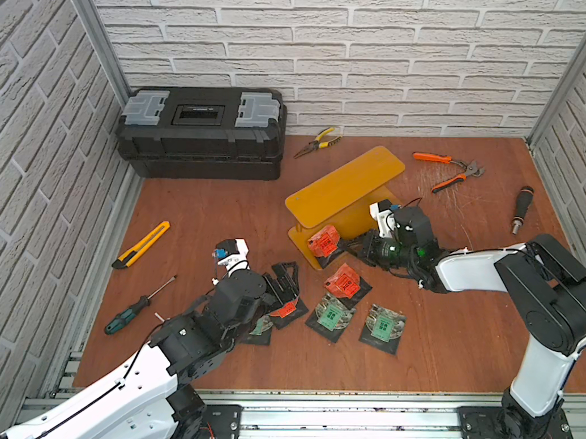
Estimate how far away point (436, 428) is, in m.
0.770
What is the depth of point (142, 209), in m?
1.066
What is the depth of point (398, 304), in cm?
91.1
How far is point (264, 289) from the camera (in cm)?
60.3
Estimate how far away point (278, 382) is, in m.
0.812
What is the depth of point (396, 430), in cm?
76.9
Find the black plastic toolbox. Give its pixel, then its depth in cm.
(231, 134), 99.8 cm
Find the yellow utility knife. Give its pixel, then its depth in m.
(141, 244), 0.985 m
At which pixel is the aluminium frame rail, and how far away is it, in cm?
(271, 430), 76.8 cm
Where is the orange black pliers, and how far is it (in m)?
(471, 169), 1.145 m
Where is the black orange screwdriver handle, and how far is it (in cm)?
(526, 194), 108.0 cm
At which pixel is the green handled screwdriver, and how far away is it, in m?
(123, 318), 0.862 m
